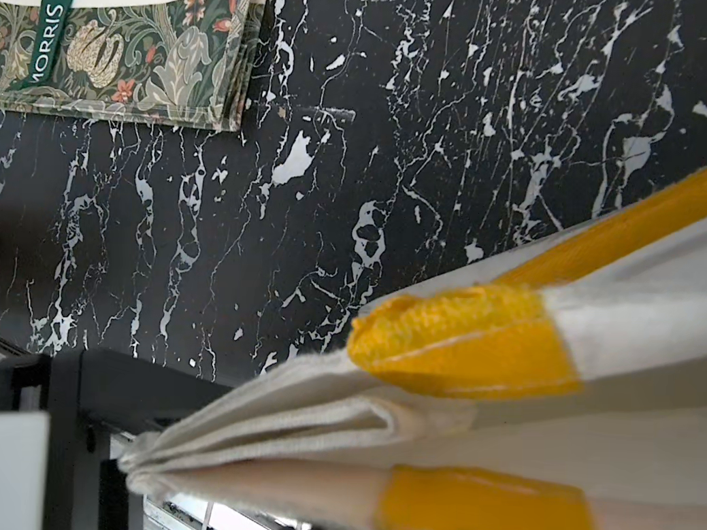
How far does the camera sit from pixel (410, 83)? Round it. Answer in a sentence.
The camera is separated from pixel (410, 83) by 13 inches.
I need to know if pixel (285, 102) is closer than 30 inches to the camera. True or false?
True.
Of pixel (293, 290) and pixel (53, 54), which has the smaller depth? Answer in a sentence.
Of pixel (293, 290) and pixel (53, 54), nearest the camera position is pixel (293, 290).
